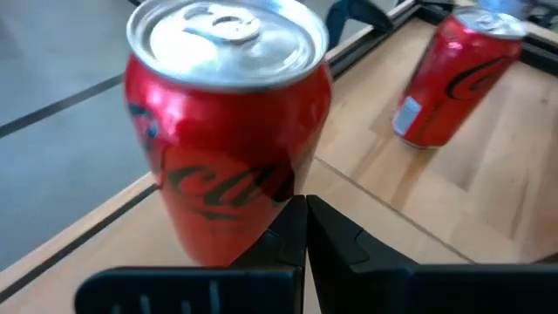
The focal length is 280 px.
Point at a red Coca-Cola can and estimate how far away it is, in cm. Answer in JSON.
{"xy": [473, 51], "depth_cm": 21.2}
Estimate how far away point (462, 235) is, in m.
0.240
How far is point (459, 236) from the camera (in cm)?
23.9
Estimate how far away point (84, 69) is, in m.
1.606
